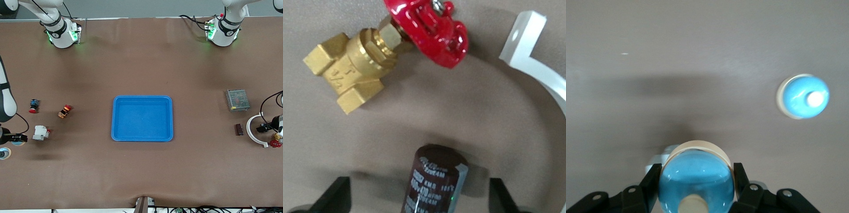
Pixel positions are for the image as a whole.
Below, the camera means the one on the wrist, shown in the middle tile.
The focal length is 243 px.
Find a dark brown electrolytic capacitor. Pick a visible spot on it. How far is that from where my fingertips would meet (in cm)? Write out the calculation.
Where the fingertips would meet: at (419, 191), depth ~ 16.4 cm
Dark brown electrolytic capacitor: at (433, 200), depth ~ 12.3 cm
Ahead = object depth - fingertip depth = 12.3 - 16.4 = -4.1 cm
Right of the fingertips ~ 0.9 cm
Down from the fingertips ~ -1.1 cm
Straight-line distance = sqrt(ahead**2 + right**2 + down**2) = sqrt((-4.1)**2 + 0.9**2 + (-1.1)**2) = 4.3 cm
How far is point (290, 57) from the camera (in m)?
0.136
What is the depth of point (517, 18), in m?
0.123
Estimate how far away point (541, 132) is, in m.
0.143
